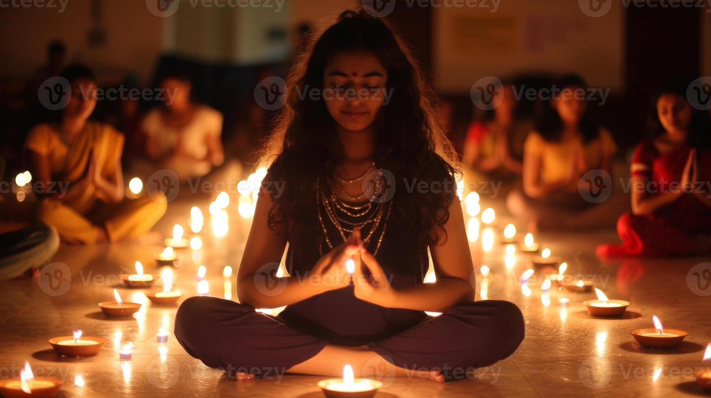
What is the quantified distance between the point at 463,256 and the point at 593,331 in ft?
2.87

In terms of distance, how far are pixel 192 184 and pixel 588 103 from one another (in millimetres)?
6230

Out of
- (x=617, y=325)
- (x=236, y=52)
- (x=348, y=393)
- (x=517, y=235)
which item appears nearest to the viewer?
(x=348, y=393)

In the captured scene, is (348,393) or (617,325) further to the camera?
(617,325)

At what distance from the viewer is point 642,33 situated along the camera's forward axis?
40.0 ft

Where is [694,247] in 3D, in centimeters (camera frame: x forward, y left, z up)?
(515, -193, -27)

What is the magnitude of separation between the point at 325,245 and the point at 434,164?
1.34ft

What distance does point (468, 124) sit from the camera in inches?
459

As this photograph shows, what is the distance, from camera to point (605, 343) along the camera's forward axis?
3.07 m

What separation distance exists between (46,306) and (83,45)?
8789 millimetres

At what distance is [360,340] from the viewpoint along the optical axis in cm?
265

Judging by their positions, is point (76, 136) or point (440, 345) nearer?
point (440, 345)

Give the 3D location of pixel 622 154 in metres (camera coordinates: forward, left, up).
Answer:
(11.62, -3.43, 0.58)

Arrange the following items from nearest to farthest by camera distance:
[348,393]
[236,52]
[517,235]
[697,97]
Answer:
[348,393]
[697,97]
[517,235]
[236,52]

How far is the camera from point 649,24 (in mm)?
12211

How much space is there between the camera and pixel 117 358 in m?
2.84

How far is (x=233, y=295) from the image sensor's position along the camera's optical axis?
12.9 ft

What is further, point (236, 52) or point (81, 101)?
point (236, 52)

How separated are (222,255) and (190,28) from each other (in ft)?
28.8

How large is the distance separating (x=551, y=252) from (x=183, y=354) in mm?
2960

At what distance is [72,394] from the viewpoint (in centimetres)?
246

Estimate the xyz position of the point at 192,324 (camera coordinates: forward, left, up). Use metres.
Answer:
(2.55, 0.46, -0.35)

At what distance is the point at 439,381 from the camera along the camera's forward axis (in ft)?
8.46
